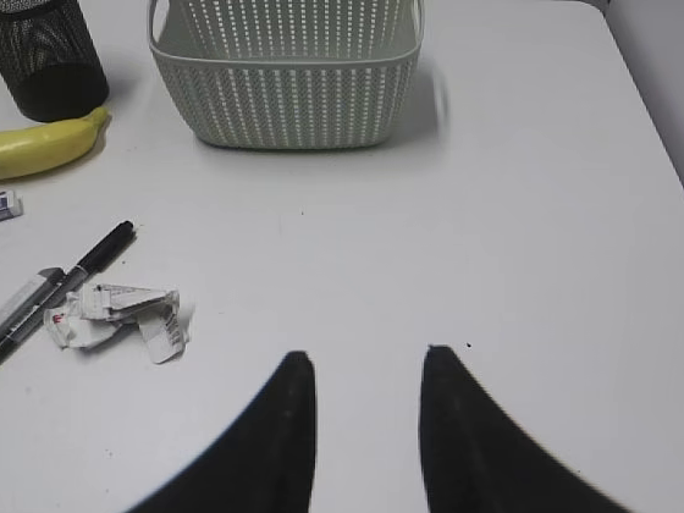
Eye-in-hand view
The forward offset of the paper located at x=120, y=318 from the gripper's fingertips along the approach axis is 8.9 inches.
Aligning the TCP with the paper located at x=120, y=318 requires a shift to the left.
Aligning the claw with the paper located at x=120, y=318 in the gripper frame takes 5.9 inches to the left and 4.1 inches down.
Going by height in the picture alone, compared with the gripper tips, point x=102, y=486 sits lower.
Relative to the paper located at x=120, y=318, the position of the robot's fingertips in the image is lower.
